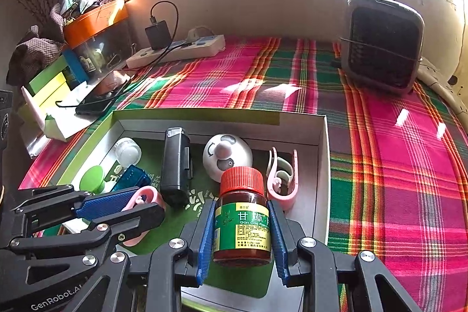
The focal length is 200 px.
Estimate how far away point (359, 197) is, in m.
0.134
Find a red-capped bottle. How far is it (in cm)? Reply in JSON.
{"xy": [241, 223], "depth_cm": 9.6}
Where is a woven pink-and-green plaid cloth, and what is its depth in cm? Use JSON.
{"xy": [385, 189], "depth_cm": 13.2}
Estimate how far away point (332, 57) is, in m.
0.301
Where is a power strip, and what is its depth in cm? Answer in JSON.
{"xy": [209, 45], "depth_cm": 34.3}
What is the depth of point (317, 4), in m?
0.304
